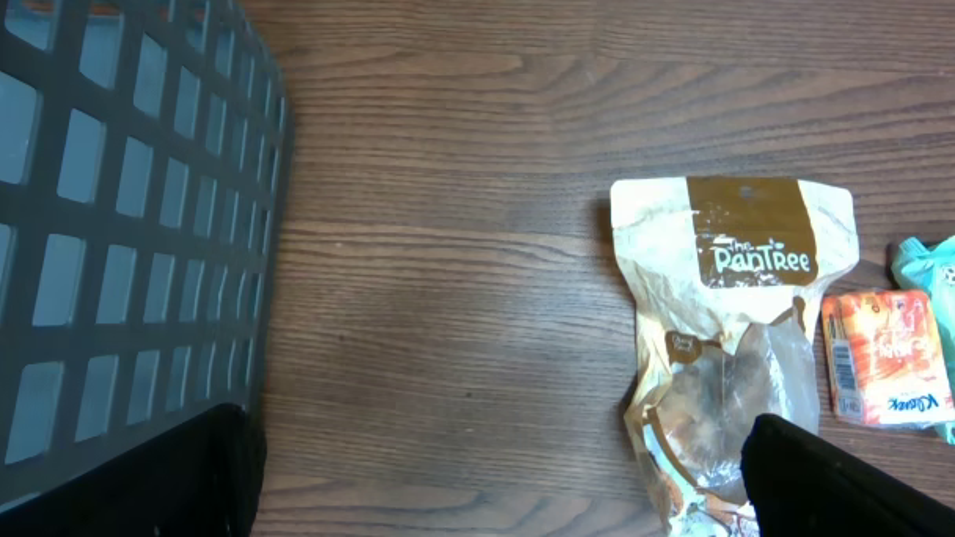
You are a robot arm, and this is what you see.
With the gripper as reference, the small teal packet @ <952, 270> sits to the right.
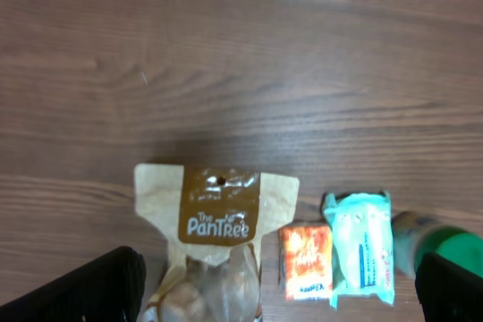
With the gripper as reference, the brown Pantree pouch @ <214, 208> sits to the left.
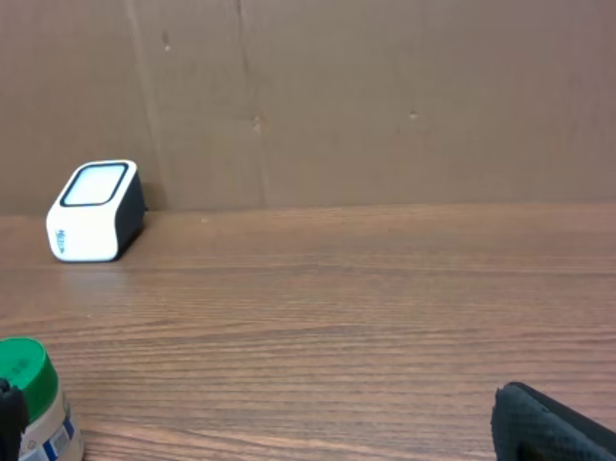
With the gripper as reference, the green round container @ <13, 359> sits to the left.
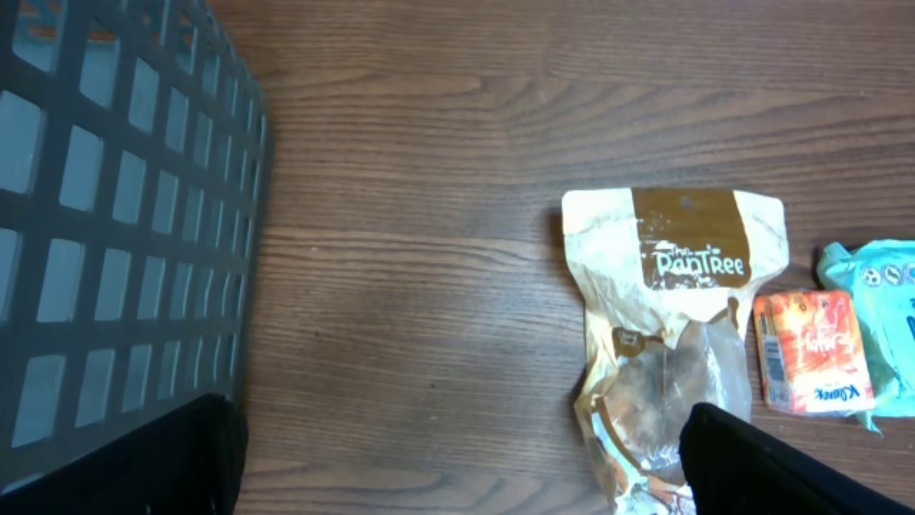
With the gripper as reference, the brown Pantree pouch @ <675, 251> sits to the right.
